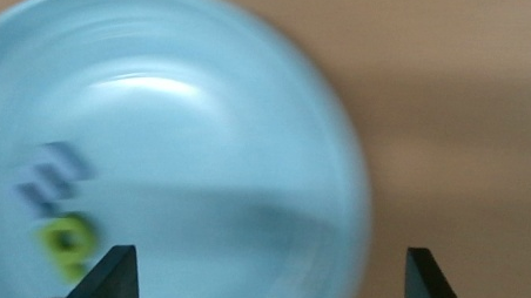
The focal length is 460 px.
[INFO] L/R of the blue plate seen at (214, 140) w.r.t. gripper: left
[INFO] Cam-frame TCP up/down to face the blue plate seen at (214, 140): up
